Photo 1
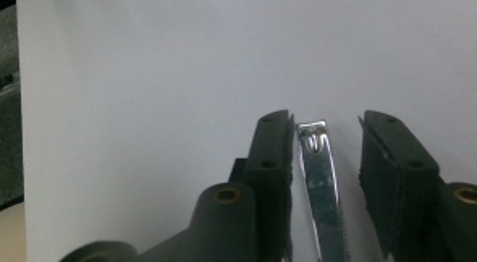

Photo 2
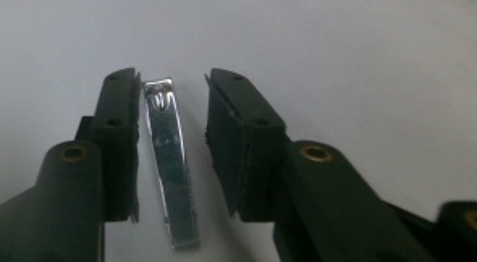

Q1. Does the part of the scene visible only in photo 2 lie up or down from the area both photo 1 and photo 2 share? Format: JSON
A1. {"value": "down"}

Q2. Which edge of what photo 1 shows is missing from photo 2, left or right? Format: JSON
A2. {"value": "left"}

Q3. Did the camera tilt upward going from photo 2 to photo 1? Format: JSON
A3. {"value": "yes"}

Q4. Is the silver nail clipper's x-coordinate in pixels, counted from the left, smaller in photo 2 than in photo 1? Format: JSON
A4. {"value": "yes"}

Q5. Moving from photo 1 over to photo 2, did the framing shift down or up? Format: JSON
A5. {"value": "down"}

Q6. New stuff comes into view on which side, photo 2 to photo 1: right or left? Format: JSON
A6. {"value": "left"}

